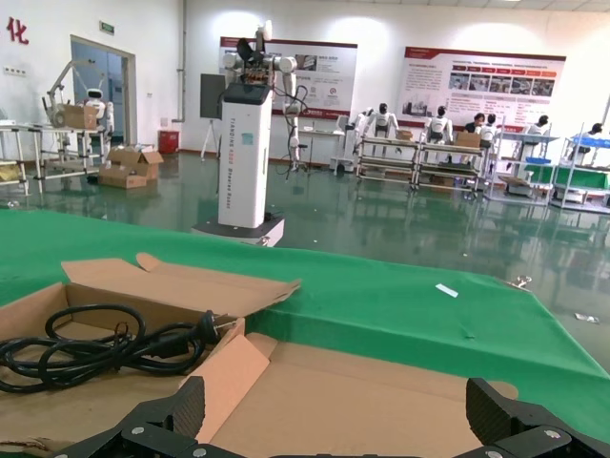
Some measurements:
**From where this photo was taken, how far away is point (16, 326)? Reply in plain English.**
Looks like 0.42m.

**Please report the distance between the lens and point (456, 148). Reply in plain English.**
Approximately 5.62m.

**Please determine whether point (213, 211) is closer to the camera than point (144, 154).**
Yes.

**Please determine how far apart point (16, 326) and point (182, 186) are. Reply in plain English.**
~4.68m

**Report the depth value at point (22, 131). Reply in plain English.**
Looks like 4.16m.

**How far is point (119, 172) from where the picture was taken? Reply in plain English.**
Close to 4.60m.

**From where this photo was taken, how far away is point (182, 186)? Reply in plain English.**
That's 4.86m.

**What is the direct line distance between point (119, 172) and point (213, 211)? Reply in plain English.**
About 1.56m, straight-line.

